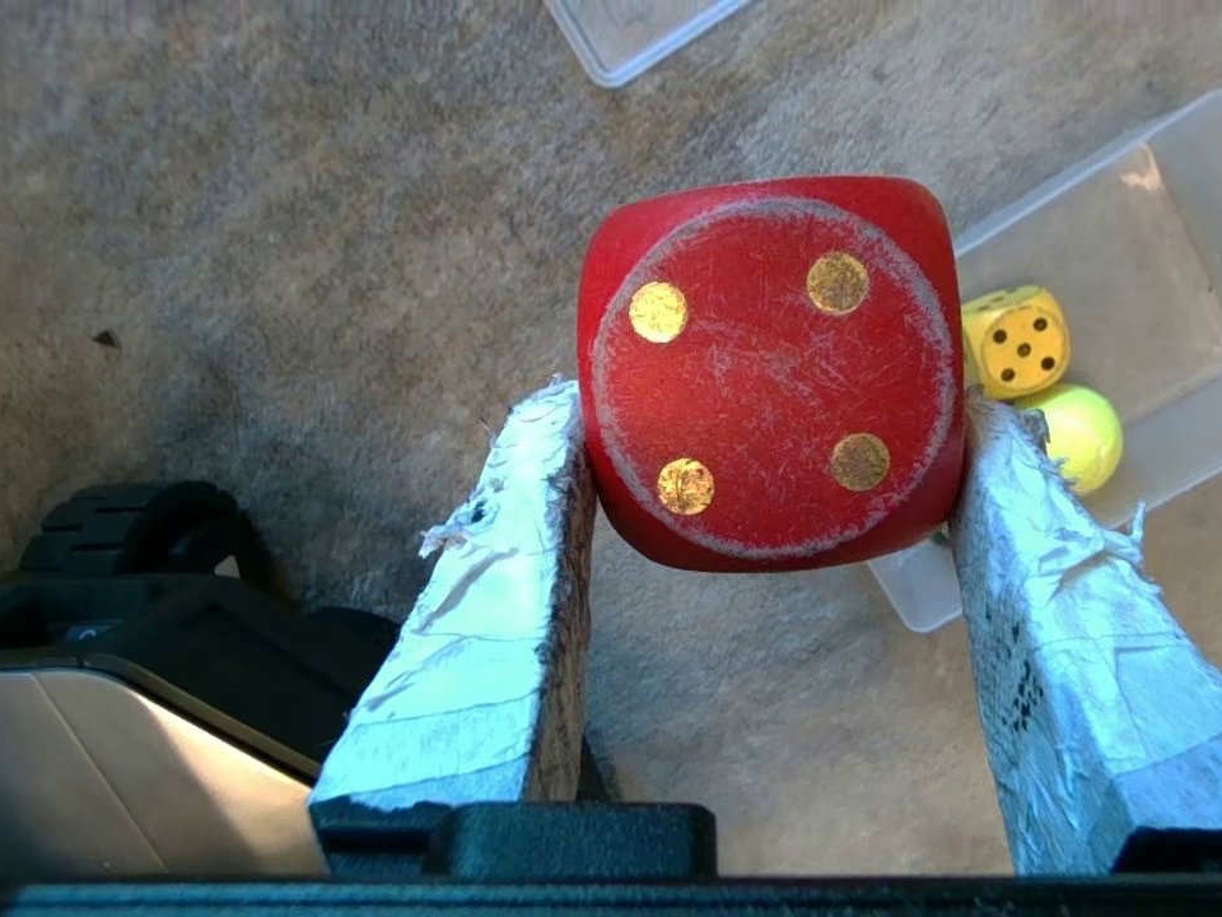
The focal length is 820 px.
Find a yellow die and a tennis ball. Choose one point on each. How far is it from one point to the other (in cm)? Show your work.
Yellow die: pixel (1017, 339), depth ≈ 43.5 cm
Tennis ball: pixel (1085, 424), depth ≈ 44.2 cm
Difference across the image ≈ 6.0 cm
Depth difference = 44.2 − 43.5 = 0.7 cm
Distance = √(difference across the image² + depth difference²) = √(6.0² + 0.7²) = 6.0 cm
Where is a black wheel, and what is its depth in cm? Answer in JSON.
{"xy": [129, 526], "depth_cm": 42.4}
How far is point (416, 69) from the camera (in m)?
0.452
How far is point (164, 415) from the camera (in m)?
0.512
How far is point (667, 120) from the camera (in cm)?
45.7
